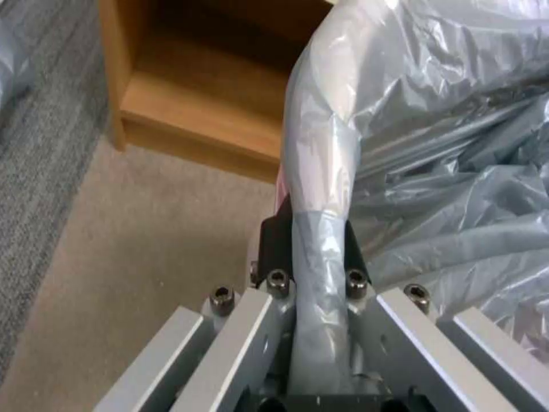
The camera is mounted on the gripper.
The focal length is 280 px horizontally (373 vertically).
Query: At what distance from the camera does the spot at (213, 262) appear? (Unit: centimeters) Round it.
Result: 44cm
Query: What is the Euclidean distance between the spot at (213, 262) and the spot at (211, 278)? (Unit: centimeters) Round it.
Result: 2cm
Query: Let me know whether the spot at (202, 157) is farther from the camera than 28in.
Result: no
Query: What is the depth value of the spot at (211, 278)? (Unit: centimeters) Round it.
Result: 43cm
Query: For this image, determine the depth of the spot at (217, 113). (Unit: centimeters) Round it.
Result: 48cm
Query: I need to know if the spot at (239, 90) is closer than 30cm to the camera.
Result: no
